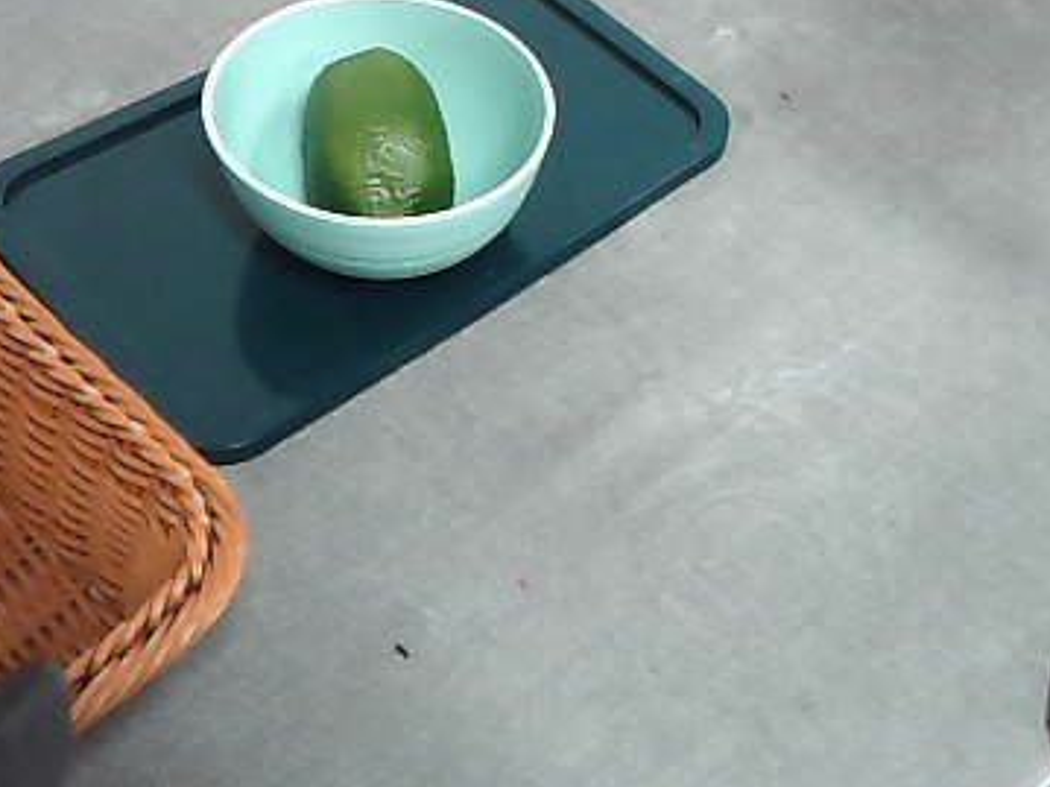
so where's the olive-green avocado relative to the camera? x, y, z please, in cm, axes x forward, y left, z up.
(46.0, 6.6, 8.0)
